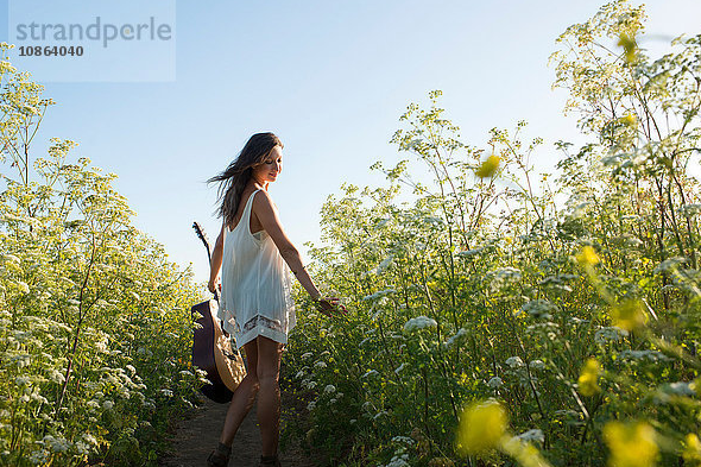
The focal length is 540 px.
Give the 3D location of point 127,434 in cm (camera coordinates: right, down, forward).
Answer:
(-140, 126, 342)

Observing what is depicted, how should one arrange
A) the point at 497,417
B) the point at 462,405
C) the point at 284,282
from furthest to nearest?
the point at 284,282
the point at 462,405
the point at 497,417

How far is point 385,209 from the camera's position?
12.3 ft

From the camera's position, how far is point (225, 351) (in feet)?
18.3

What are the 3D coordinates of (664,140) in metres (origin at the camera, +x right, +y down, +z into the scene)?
(1.15, -0.34, 1.98)

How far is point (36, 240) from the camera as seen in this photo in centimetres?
373

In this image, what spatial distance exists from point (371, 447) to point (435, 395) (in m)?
1.56

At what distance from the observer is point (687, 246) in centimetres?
224

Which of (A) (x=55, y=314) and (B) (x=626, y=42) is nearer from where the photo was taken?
(B) (x=626, y=42)

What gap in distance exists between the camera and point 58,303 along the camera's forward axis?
3.26 meters

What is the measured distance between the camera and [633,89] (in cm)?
276

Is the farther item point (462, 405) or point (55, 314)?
point (55, 314)

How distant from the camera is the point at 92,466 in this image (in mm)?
3291

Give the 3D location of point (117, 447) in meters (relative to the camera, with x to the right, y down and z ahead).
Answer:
(-1.46, 1.33, 3.40)

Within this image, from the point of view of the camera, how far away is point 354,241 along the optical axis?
4113 millimetres

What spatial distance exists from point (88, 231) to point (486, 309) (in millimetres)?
2435

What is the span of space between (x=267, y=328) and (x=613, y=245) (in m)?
2.05

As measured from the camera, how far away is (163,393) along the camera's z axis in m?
4.78

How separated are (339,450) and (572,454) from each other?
8.02ft

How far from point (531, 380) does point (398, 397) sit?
1.00 meters

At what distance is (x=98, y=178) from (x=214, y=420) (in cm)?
342

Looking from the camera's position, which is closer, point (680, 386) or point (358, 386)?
point (680, 386)

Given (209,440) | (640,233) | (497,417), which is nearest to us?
(497,417)
